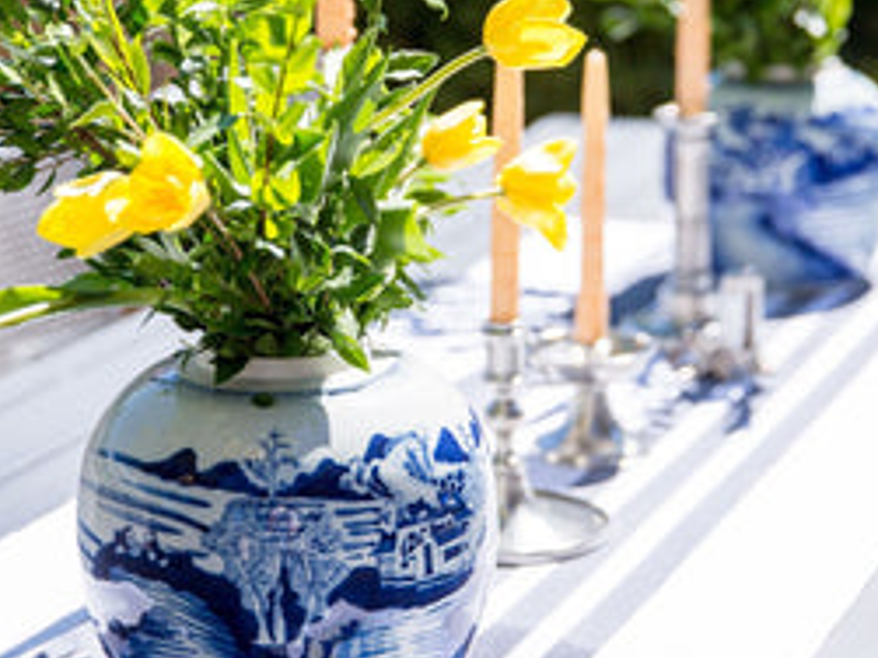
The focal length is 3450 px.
Determine the distance from the silver candlestick holder near (515, 491) to the white porcelain vase near (288, 554). Reply in plain English.
The white porcelain vase near (288, 554) lies at a distance from the silver candlestick holder near (515, 491) of about 0.48 m.

From end to end, how long is the silver candlestick holder near (515, 491)? Reply in plain English.
The longest visible dimension of the silver candlestick holder near (515, 491) is 0.17 m.

Who is nearer to the camera, the silver candlestick holder near (515, 491) or the white porcelain vase near (288, 554)? Reply in plain English.
In the comparison between the silver candlestick holder near (515, 491) and the white porcelain vase near (288, 554), the closer to the camera is the white porcelain vase.

